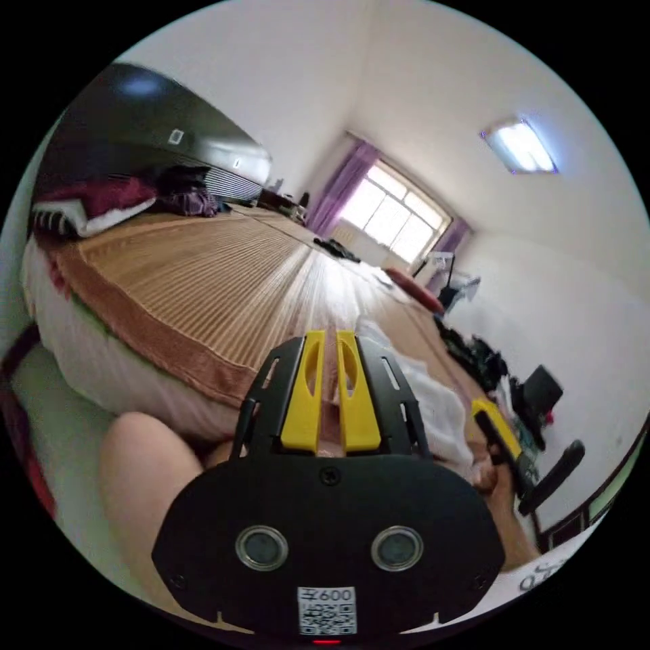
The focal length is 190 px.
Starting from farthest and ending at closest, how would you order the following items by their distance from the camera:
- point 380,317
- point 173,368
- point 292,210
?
point 292,210 → point 380,317 → point 173,368

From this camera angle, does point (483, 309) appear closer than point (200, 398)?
No

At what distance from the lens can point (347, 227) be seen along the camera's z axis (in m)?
5.154

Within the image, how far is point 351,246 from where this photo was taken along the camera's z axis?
533.6 centimetres

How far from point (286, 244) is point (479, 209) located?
560.4cm

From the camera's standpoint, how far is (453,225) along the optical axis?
4.734 m

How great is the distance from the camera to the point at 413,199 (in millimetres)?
4793

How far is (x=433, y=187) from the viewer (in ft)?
13.710

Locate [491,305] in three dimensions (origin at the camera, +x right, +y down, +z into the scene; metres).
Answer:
(3.881, -0.610, 3.603)

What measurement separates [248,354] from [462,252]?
22.422 feet

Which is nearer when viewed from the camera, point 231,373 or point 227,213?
point 231,373

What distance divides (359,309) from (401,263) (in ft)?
18.220

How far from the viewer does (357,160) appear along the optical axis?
403.6 centimetres

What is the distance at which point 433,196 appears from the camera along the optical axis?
449.4 centimetres

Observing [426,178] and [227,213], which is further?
[426,178]

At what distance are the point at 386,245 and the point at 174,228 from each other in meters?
5.878

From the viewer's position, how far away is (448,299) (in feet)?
11.967

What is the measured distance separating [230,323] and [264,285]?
245 mm

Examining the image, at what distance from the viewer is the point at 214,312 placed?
1.201 feet

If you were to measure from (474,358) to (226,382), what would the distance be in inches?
56.83

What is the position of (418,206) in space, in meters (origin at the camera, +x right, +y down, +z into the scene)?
(2.795, -3.893, 4.887)

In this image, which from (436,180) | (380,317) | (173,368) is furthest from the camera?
(436,180)

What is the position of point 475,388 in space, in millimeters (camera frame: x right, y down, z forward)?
(836, 327, 879)
